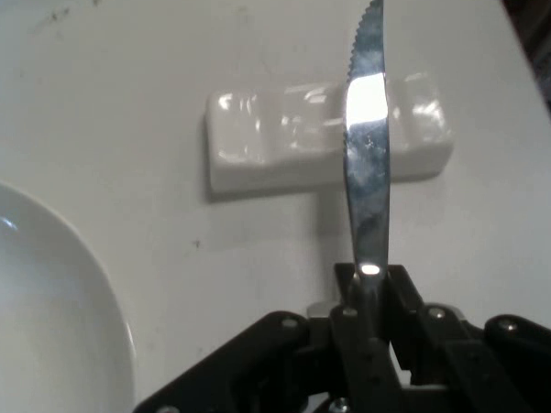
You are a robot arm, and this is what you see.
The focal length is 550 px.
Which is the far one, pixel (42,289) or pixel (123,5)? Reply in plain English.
Of pixel (42,289) and pixel (123,5), the one with the larger depth is pixel (123,5).
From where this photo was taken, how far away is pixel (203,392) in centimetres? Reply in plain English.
The camera is separated from pixel (203,392) by 10.9 cm.
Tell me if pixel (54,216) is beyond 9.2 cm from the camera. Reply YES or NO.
YES.
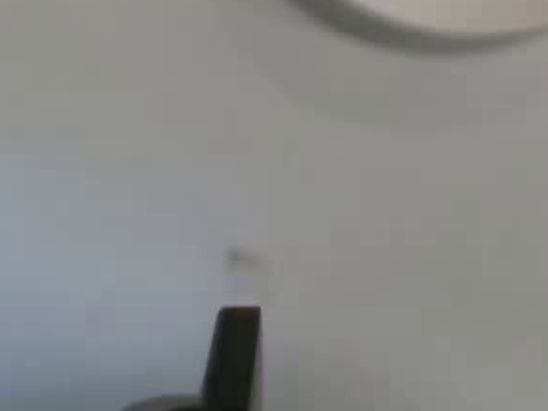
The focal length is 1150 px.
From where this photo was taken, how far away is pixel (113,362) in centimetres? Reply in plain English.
The camera is separated from pixel (113,362) by 45.5 cm.
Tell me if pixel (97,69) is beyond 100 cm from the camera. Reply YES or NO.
NO.
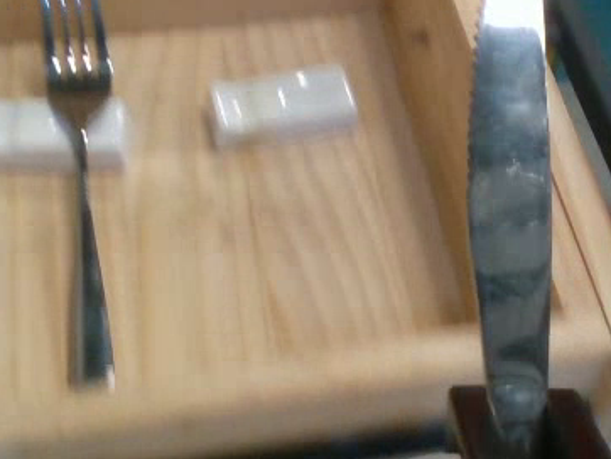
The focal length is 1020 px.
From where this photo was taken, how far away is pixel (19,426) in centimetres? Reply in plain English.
The camera is separated from pixel (19,426) by 35.9 cm.
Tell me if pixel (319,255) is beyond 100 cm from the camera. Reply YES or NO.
NO.
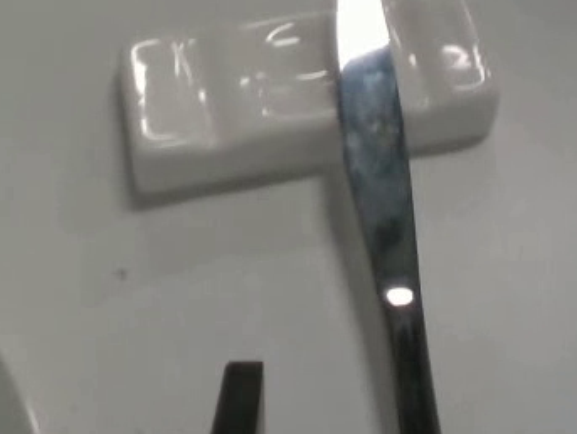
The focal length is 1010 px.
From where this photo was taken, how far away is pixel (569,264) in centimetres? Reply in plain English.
The camera is separated from pixel (569,264) by 28.7 cm.
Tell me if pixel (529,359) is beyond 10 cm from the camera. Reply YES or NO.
YES.
